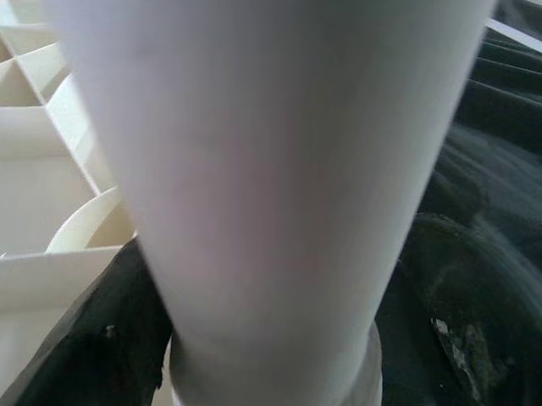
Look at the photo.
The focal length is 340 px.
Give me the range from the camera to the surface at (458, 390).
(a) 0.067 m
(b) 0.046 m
a
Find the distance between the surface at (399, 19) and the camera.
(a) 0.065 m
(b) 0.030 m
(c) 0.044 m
c
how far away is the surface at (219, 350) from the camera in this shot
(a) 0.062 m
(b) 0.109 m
a
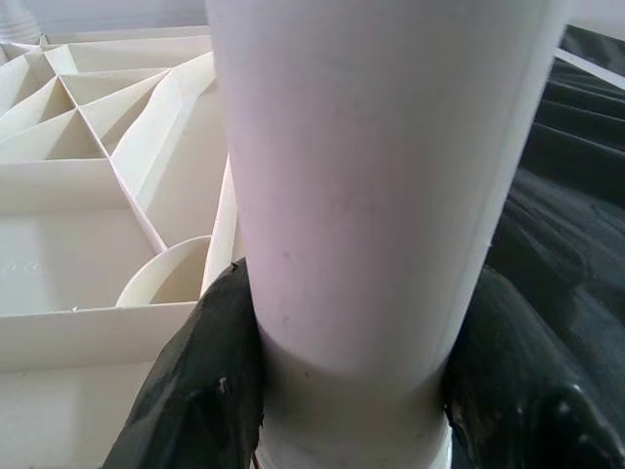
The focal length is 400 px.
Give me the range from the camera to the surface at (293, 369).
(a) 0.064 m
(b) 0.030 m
a
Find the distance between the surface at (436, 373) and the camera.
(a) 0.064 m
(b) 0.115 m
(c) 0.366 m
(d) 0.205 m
a
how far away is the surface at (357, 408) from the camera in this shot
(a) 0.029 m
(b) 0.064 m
b
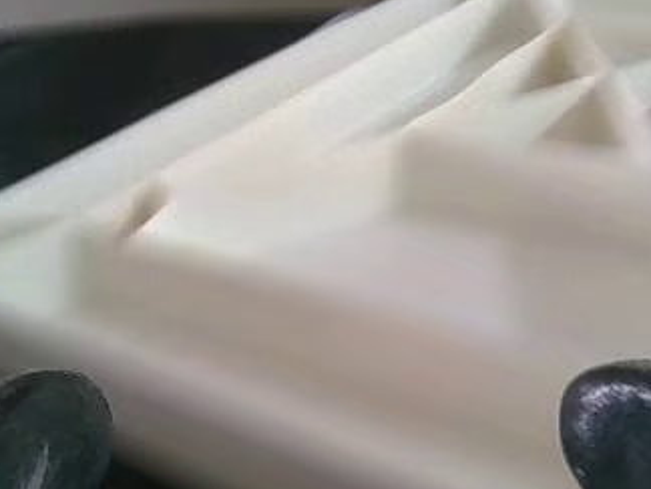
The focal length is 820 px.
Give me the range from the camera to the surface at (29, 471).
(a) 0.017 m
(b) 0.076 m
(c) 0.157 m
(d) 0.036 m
b
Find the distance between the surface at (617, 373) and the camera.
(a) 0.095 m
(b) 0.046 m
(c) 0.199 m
a
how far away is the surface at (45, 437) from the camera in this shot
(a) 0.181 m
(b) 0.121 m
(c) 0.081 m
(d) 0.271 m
c
